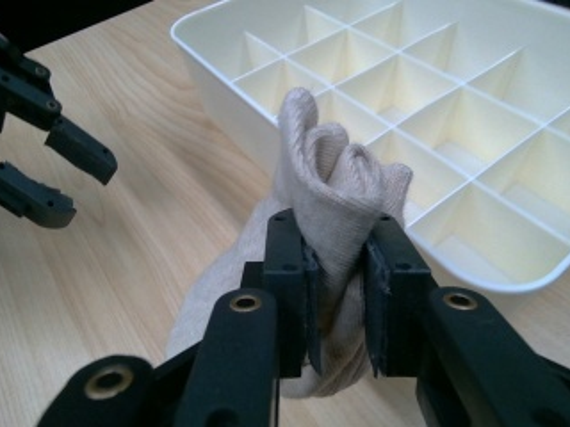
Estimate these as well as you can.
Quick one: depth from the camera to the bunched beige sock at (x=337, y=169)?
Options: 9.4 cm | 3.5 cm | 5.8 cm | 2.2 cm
9.4 cm
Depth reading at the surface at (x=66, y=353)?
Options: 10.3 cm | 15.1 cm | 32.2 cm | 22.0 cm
22.0 cm
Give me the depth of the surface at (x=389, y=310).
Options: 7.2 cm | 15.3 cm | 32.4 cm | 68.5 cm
7.2 cm
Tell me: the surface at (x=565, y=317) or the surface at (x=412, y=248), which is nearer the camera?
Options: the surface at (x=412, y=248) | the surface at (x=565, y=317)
the surface at (x=412, y=248)
